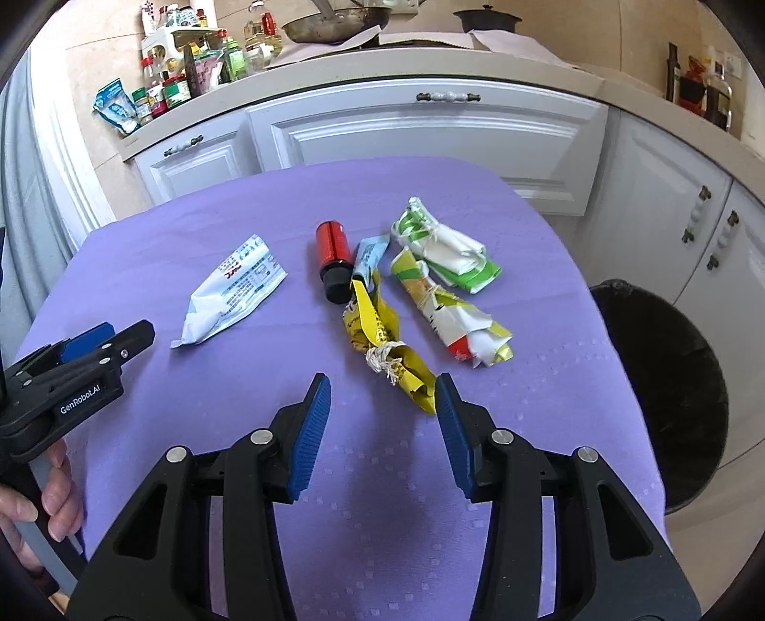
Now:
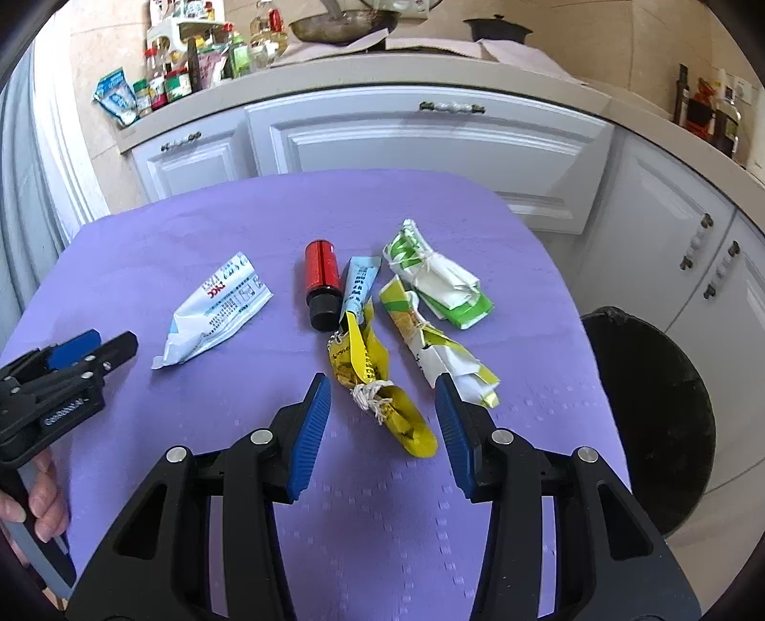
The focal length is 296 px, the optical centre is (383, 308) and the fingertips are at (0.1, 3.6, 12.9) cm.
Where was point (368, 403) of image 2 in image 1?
[381, 366]
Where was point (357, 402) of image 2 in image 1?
[370, 365]
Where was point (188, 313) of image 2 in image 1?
[206, 294]
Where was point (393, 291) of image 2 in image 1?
[404, 261]
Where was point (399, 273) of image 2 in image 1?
[408, 245]
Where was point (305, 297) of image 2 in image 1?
[318, 273]
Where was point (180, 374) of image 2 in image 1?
[199, 354]
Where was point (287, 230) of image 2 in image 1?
[297, 215]
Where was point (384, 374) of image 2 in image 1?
[396, 335]
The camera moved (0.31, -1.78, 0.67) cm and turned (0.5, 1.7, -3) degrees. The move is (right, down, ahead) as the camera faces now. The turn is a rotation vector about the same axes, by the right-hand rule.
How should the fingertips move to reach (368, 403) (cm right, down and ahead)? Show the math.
In image 1: (381, 366)
Lens distortion: too large to triangulate
Estimated depth ≈ 13.3 cm
Right of the camera = (x - centre x) * depth / focal length = (368 - 383) * 13.3 / 296 = -0.7 cm
Down from the camera = (y - centre y) * depth / focal length = (403 - 308) * 13.3 / 296 = 4.3 cm
Offset = (right, down, depth) - fingertips = (-0.7, 4.3, 13.3) - (0.1, 3.6, 12.9) = (-0.8, 0.7, 0.4) cm
Is that point where the fingertips would close? yes
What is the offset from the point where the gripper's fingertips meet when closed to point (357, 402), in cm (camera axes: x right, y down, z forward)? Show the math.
In image 1: (370, 365)
Lens distortion: too large to triangulate
Estimated depth ≈ 13.9 cm
Right of the camera ≈ -1.3 cm
Down from the camera ≈ 4.6 cm
Offset = (right, down, depth) - fingertips = (-1.3, 4.6, 13.9) - (0.1, 3.6, 12.9) = (-1.4, 1.0, 1.0) cm
Is that point where the fingertips would close? maybe
